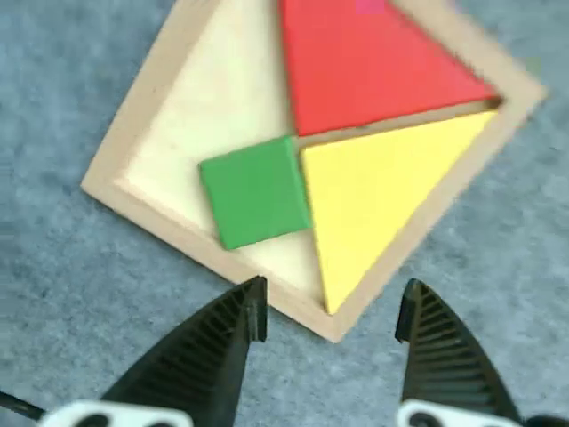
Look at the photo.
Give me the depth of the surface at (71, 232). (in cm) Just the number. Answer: 16.3
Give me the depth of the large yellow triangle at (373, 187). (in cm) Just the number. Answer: 14.7
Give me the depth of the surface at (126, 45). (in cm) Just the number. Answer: 14.2
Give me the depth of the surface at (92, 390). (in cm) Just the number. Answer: 18.4
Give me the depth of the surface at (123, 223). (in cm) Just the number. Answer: 16.2
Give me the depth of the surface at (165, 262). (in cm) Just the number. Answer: 16.7
